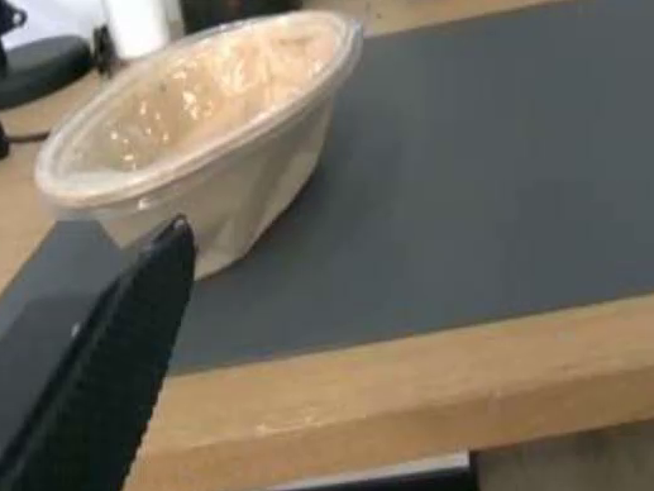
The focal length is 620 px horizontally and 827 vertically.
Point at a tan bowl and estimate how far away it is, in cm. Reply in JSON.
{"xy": [256, 132], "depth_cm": 27.7}
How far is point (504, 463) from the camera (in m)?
1.161
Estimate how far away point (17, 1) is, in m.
0.877
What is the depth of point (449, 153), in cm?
38.5
